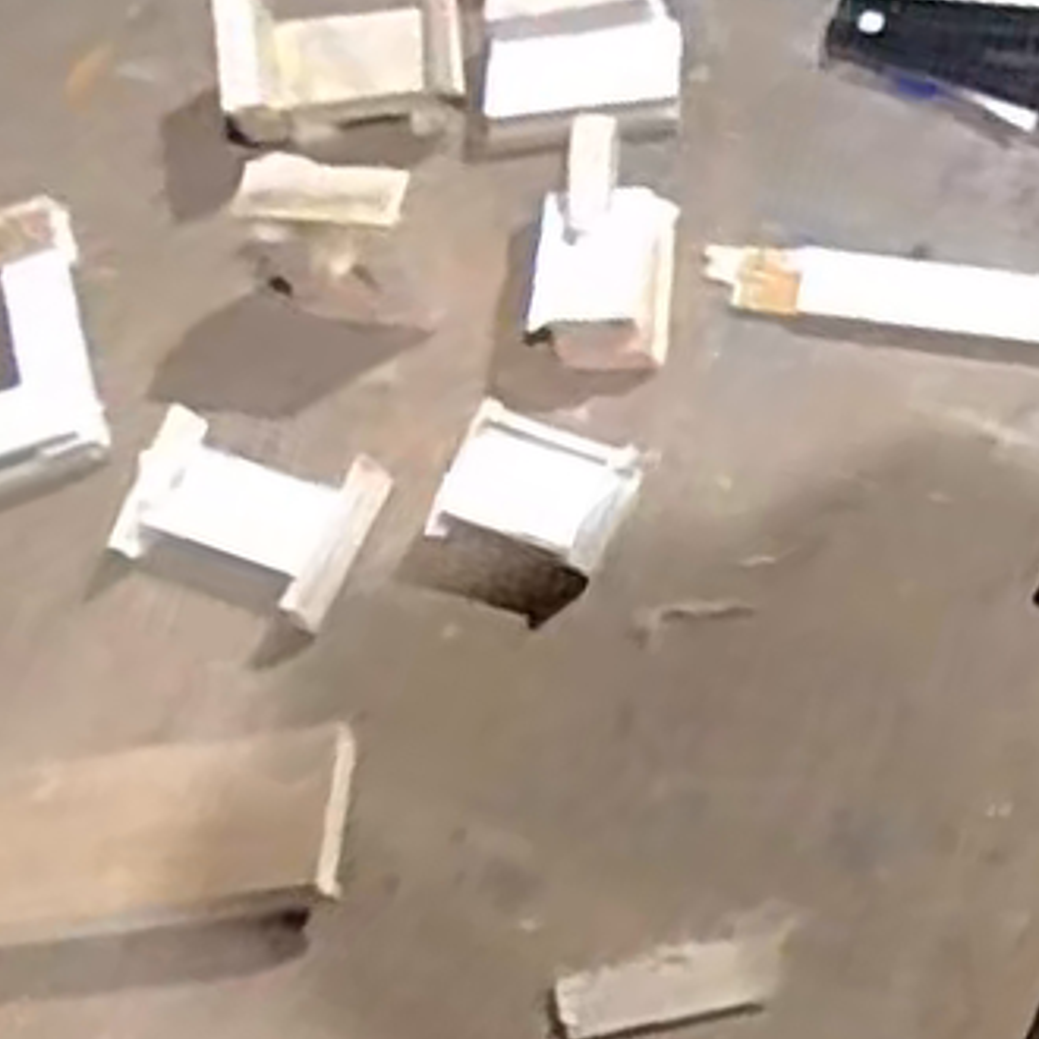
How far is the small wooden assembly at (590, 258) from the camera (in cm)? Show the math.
Edges: (614, 117), (573, 370)
True size ~ 10.3 cm
Size in pixels = sqrt((614 - 573)**2 + (370 - 117)**2) = 256 px
Focal length ~ 1950 px
Distance from the camera = focal length * true size / size in pixels = 1950 * 10.3 / 256 = 78.5 cm
